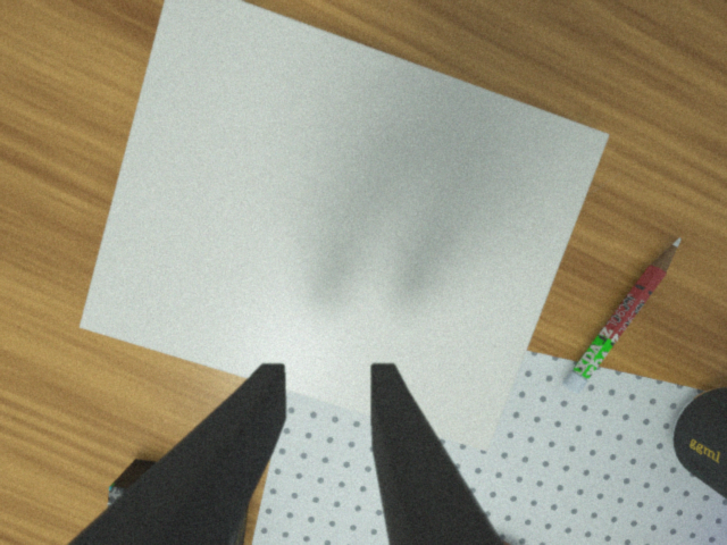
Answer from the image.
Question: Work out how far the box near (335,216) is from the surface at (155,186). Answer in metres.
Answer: 0.08 metres

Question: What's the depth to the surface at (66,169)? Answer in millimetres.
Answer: 193 millimetres

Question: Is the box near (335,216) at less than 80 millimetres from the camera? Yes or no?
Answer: No

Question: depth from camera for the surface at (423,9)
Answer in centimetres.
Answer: 19 centimetres

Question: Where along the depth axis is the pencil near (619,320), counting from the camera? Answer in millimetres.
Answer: 200 millimetres

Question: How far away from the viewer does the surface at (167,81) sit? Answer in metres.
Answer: 0.17 metres

